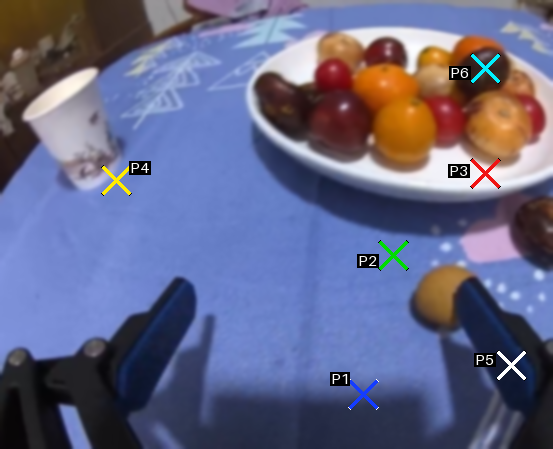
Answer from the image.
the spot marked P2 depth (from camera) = 152 mm.
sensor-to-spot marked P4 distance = 237 mm.
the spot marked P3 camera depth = 161 mm.
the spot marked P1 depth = 114 mm.
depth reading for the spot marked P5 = 60 mm.
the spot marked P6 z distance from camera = 142 mm.
